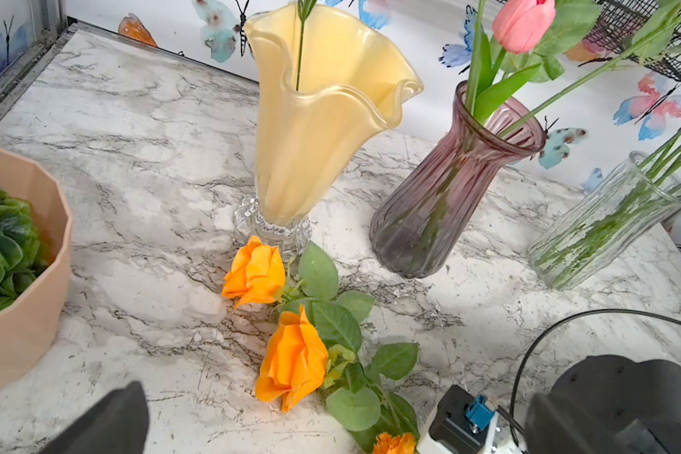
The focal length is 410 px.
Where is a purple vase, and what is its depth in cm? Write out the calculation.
Location: (421, 220)
Opposite edges: (398, 273), (511, 99)
Apparent size = √((511 − 398)² + (273 − 99)²) = 207 px
True size ≈ 21.8 cm
Depth = focal length × true size / apparent size = 410 × 21.8 / 207 = 43.2 cm
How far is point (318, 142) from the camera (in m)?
0.327
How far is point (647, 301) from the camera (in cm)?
63.9
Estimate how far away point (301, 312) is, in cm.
36.1
